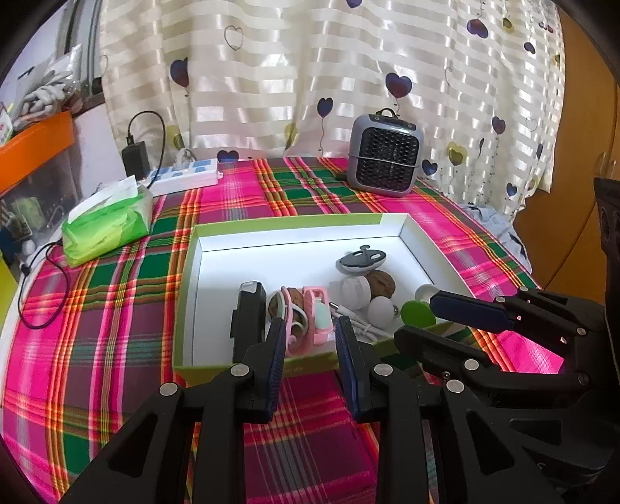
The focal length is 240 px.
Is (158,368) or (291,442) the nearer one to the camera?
(291,442)

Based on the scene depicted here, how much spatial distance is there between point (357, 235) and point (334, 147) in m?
0.325

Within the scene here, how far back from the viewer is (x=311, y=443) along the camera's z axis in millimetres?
120

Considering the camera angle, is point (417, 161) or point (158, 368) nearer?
point (158, 368)

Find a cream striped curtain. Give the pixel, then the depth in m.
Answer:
(310,78), 0.352 m

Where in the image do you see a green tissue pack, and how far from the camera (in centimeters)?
(106, 225), 21.3 centimeters

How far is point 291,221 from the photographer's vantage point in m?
0.240

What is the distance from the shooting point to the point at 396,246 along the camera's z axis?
0.900ft

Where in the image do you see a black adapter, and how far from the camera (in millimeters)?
[135, 159], 296 millimeters

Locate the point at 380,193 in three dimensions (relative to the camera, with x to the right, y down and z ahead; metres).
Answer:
(0.119, -0.117, 0.379)

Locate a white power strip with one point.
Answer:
[185, 178]

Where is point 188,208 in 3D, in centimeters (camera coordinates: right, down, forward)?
(-17.3, -7.8, 30.5)

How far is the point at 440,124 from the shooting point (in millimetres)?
455

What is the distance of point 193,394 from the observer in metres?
0.068

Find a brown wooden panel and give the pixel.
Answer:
[581, 155]

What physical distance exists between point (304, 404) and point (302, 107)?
1.554 ft

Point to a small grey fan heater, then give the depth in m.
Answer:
(383, 155), 0.335 m

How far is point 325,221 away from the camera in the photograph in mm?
248

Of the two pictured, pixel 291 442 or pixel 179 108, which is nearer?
pixel 291 442

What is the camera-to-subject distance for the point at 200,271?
0.218 meters

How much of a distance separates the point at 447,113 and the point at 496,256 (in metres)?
0.389

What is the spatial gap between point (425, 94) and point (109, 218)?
2.119 feet

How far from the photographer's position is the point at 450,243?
29.7 cm
